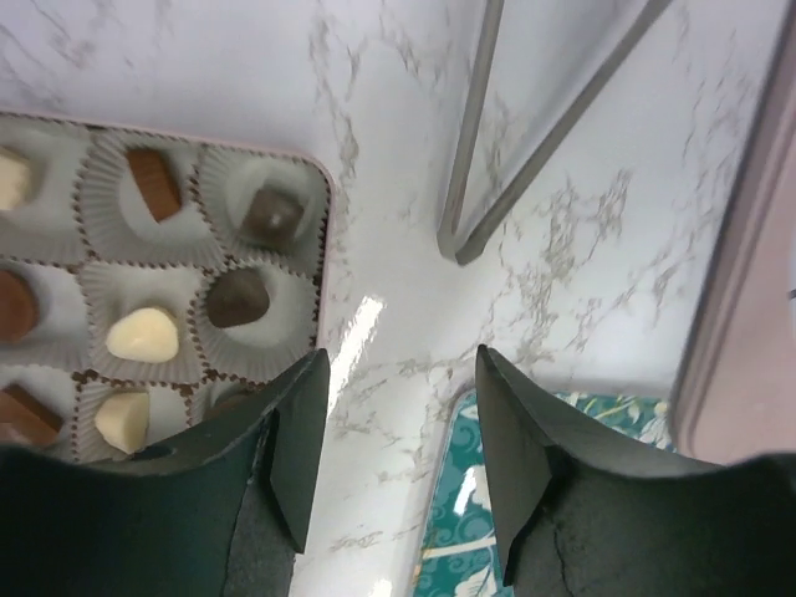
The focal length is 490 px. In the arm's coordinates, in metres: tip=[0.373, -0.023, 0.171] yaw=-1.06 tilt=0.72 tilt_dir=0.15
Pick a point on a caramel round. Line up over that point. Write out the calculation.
Caramel round: pixel (18, 299)
Going straight down, the gripper lands at: (326, 280)
Error right in the picture ≈ -0.149 m
Error up in the picture ≈ 0.003 m
Picture right, in the arm's axes = (cos(yaw), sin(yaw)) = (cos(-1.06), sin(-1.06)) = (0.489, -0.872)
Picture up, in the arm's axes = (-sin(yaw), cos(yaw)) = (0.872, 0.489)
Move = error right · picture right + error up · picture up = -0.149 · (0.489, -0.872) + 0.003 · (0.872, 0.489) = (-0.070, 0.131) m
Goal = tip + move = (0.373, -0.023) + (-0.070, 0.131) = (0.303, 0.108) m
Length of the move = √((-0.070)² + 0.131²) = 0.149 m
Lined up before the move (within 0.02 m)? 0.149 ≥ 0.02, so no
